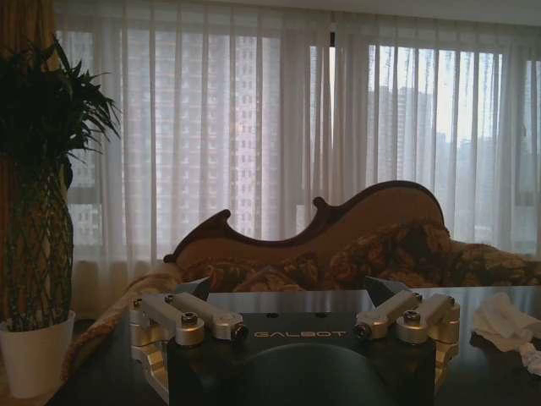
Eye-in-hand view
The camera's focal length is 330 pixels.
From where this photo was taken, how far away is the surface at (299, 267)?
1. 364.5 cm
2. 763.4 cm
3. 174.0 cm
3. 174.0 cm

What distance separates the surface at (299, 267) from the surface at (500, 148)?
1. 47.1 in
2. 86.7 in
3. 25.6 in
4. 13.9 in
2. 86.7 in

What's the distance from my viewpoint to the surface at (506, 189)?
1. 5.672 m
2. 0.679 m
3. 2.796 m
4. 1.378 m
3. 2.796 m

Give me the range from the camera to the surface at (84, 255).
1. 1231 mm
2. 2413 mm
2. 2413 mm

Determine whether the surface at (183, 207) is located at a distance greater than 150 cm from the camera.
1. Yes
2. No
1. Yes

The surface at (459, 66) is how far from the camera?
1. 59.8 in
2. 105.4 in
2. 105.4 in

